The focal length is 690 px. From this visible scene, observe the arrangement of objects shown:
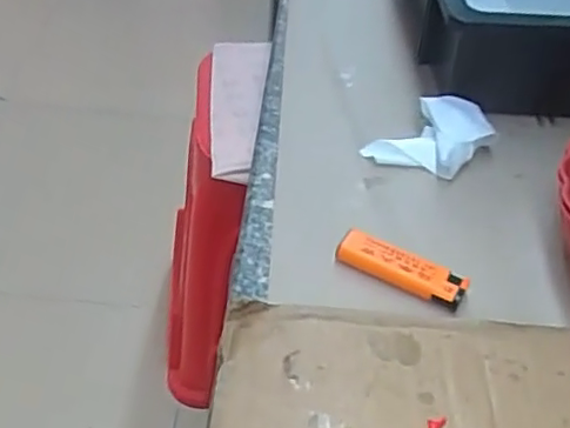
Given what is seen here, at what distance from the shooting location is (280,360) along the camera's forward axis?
14.35 inches

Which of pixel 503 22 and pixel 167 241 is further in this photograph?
pixel 167 241

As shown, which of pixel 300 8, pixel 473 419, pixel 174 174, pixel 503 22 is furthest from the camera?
pixel 174 174

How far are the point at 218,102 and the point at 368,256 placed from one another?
2.227 ft

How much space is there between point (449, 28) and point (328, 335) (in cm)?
26.4

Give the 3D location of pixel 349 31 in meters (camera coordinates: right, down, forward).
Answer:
(0.104, -0.295, 1.117)

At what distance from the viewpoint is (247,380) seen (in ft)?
1.184

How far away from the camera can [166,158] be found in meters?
1.869

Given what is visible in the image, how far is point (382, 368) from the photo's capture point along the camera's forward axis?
1.215ft

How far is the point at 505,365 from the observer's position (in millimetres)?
381

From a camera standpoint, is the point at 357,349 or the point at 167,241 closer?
the point at 357,349

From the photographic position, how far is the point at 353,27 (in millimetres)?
1110

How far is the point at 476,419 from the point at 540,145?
25.2 centimetres

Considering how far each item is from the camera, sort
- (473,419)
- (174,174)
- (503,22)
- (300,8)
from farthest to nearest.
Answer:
(174,174) → (300,8) → (503,22) → (473,419)

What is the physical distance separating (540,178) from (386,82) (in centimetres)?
70.2

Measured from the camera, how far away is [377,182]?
49.4cm

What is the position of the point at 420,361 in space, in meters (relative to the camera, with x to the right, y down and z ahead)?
(0.073, 0.080, 0.375)

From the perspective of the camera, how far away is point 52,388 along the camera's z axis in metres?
1.399

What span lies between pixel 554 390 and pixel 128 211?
1.756 meters

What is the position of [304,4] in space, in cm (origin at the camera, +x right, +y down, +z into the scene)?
(3.2, -33.7, 111.1)

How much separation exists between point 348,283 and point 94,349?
1.053m

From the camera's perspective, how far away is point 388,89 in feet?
3.853

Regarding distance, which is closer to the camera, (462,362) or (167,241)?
(462,362)
